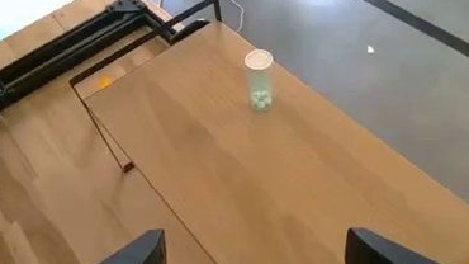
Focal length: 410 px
Operator: Distance the end effector must still advance to come level with the pale blue-green medicine bottle (cm)?
Robot: around 31 cm
Operator: Vertical misalignment, gripper frame, to the pale blue-green medicine bottle: how much and which way (cm)?
Robot: 2 cm up
